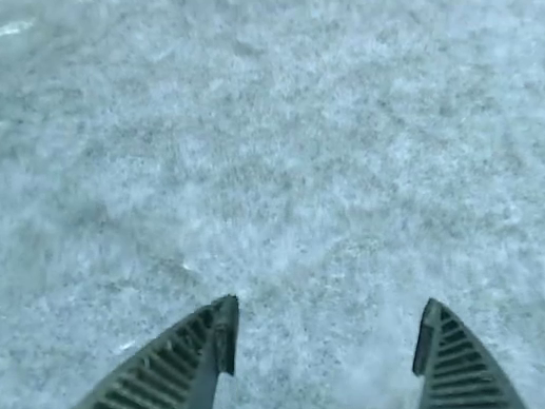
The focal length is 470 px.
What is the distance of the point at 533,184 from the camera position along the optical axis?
149mm

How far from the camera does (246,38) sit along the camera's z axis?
0.173 metres

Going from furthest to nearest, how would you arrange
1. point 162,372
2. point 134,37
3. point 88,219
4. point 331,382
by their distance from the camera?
1. point 134,37
2. point 88,219
3. point 331,382
4. point 162,372

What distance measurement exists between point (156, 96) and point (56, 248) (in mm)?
61

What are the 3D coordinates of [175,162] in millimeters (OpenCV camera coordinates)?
(-32, -14, 157)

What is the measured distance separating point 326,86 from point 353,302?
0.074 m

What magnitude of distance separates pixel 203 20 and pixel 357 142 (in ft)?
0.241

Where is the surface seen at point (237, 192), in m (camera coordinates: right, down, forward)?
(-0.011, -0.004, 0.153)

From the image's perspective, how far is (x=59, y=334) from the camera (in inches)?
5.50

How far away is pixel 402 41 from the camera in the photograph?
0.557ft

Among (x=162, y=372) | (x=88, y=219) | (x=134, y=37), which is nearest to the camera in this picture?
(x=162, y=372)

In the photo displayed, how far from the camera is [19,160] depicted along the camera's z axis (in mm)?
160

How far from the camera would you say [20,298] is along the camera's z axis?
0.472ft

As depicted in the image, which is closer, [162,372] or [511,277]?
[162,372]

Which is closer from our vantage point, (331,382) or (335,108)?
(331,382)

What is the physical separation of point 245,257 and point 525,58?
118 mm

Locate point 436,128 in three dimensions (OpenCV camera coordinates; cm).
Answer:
(5.4, -2.5, 15.8)

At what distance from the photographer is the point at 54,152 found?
0.161 meters

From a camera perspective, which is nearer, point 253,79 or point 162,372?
point 162,372

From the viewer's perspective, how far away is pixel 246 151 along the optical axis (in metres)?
0.158

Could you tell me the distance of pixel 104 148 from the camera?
0.160m

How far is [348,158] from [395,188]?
1.8cm

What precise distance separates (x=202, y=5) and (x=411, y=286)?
0.125 metres
